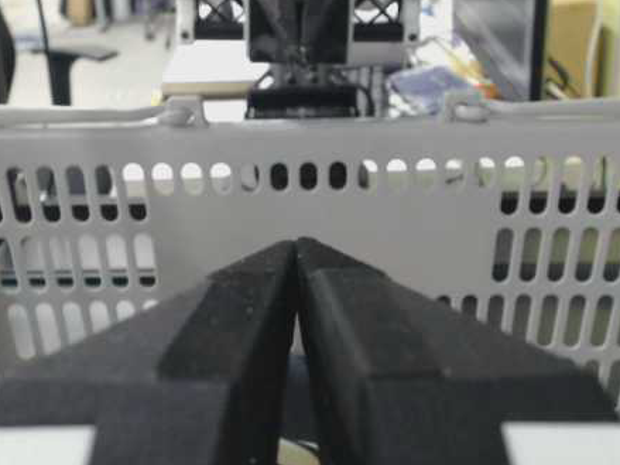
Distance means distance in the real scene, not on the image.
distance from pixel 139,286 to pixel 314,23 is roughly 16.1 centimetres
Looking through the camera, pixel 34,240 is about 43.0 centimetres away.
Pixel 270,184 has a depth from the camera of 43.2 centimetres.
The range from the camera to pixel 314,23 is 47.1 centimetres.
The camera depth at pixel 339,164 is 42.3 centimetres.
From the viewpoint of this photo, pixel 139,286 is 45.0 centimetres away.
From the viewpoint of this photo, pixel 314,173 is 41.2 centimetres away.
